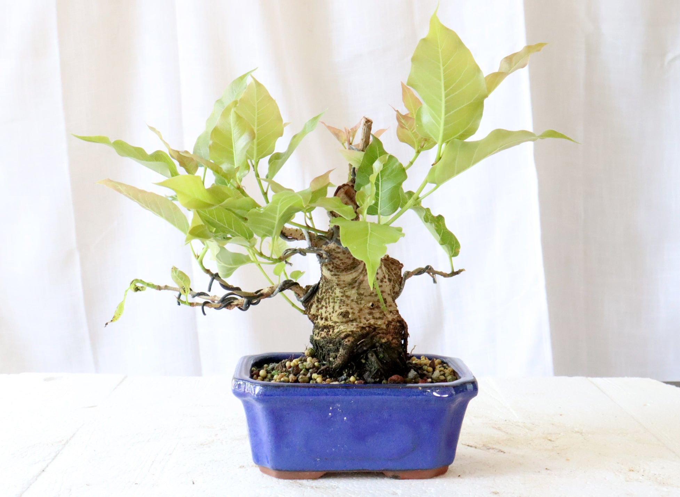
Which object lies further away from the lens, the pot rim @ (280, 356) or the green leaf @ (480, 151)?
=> Probably the pot rim.
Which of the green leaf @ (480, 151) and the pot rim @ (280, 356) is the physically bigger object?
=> Looks like the pot rim.
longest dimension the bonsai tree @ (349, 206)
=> It measures roughly 12.4 in.
